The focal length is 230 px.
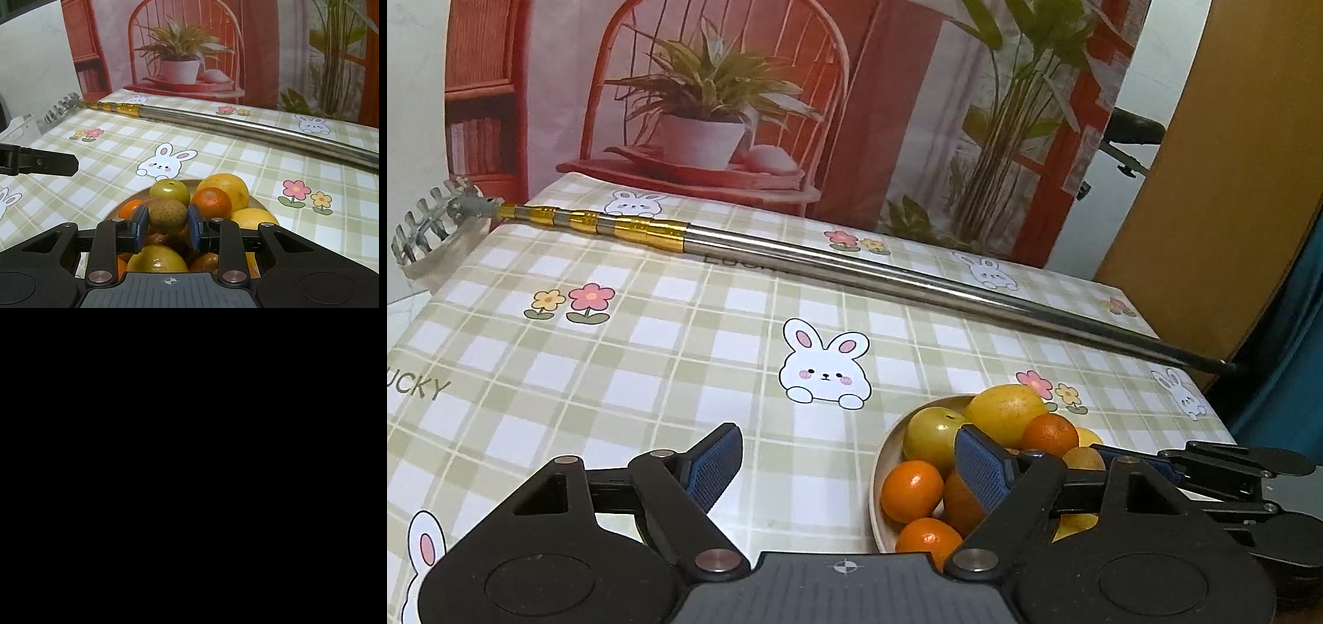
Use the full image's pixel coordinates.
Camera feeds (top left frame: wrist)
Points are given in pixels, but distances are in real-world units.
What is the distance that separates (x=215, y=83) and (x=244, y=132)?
16.07 inches

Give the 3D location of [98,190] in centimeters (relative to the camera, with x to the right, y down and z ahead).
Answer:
(-14.7, 6.0, 34.7)

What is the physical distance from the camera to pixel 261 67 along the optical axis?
2.226 ft

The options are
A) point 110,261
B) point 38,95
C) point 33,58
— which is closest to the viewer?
point 110,261

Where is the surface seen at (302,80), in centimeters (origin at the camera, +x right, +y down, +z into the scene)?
(36.5, -23.2, 64.6)

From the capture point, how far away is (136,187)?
34.6 cm

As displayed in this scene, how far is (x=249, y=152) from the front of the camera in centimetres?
38.6

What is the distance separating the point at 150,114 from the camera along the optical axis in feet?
1.697

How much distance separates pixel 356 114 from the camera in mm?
610

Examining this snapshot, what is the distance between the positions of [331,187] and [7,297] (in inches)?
14.61

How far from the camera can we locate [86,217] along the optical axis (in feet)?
0.986

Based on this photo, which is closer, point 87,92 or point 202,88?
point 202,88

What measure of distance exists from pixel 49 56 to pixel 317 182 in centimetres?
160.3

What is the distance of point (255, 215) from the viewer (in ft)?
0.672

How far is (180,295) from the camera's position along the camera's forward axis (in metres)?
0.051

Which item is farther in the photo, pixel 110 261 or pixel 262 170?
pixel 262 170

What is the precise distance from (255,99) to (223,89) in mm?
118
